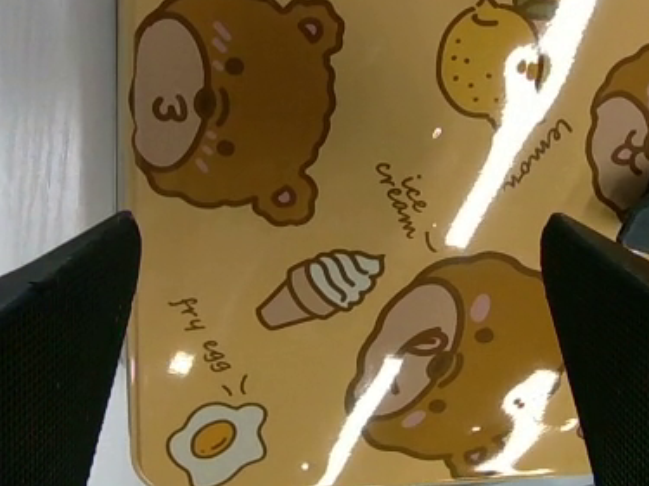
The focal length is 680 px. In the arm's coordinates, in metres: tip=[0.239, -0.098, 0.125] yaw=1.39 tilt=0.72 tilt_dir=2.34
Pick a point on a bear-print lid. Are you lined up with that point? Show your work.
Bear-print lid: at (372, 130)
Going straight down, the gripper lands at: (284, 187)
Gap right in the image ≈ 0.022 m
Gap up in the image ≈ 0.014 m
Image right, in the arm's axes = (cos(yaw), sin(yaw)) = (cos(1.39), sin(1.39)) = (0.180, 0.984)
Image up, in the arm's axes = (-sin(yaw), cos(yaw)) = (-0.984, 0.180)
Move = gap right * image right + gap up * image up = 0.022 * (0.180, 0.984) + 0.014 * (-0.984, 0.180) = (-0.010, 0.024) m
Goal = tip + move = (0.239, -0.098) + (-0.010, 0.024) = (0.229, -0.074) m
Length of the move = sqrt((-0.010)^2 + 0.024^2) = 0.026 m
Lined up (within 0.02 m)? 0.026 >= 0.02, so no
